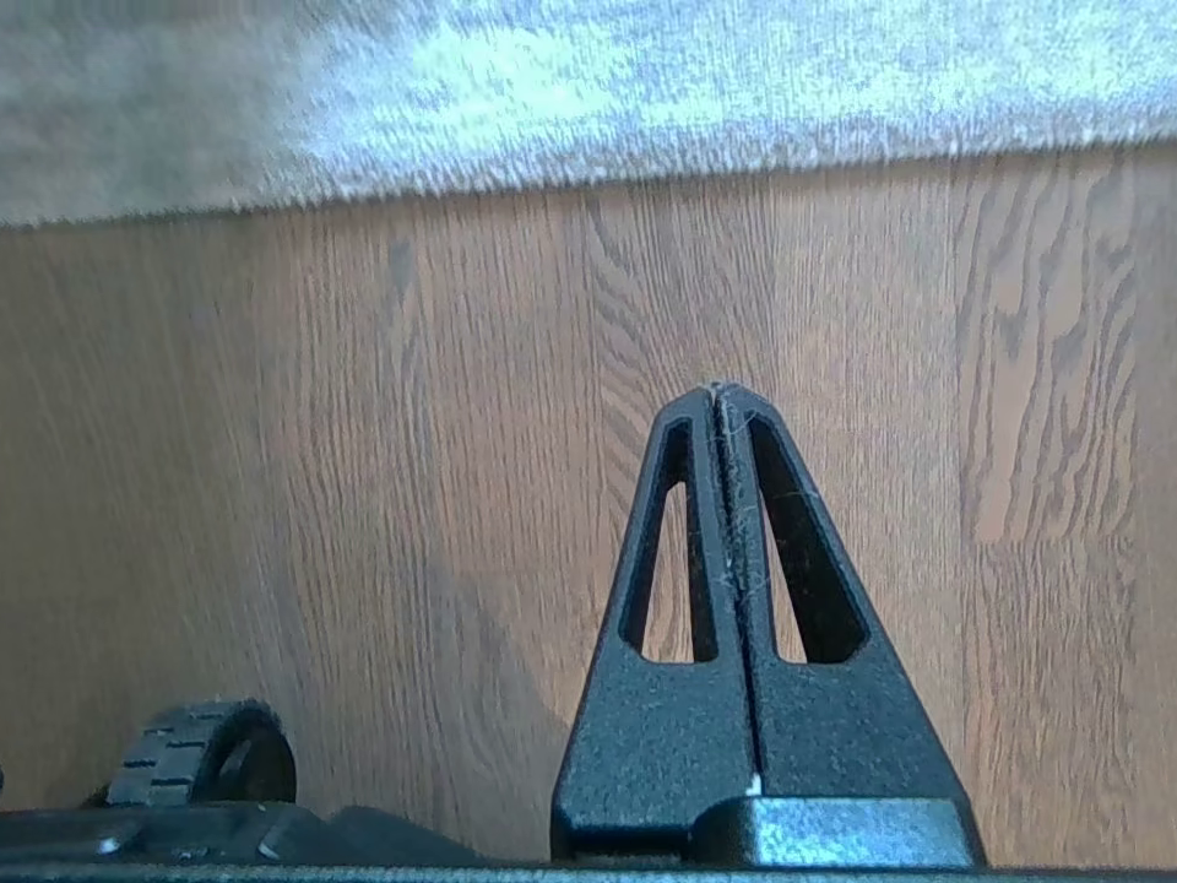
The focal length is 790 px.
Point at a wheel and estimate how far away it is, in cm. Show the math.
Location: (210, 752)
Edge pixels: (125, 756), (290, 750)
Apparent span = sqrt((290 - 125)^2 + (756 - 750)^2) = 165 px
Physical span ≈ 10.2 cm
Depth = focal length * physical span / apparent span = 790 * 10.2 / 165 = 48.8 cm
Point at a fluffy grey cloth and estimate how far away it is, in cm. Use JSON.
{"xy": [85, 108], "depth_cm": 53.3}
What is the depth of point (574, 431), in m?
0.56
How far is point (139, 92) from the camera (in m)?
0.53
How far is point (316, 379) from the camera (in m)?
0.56
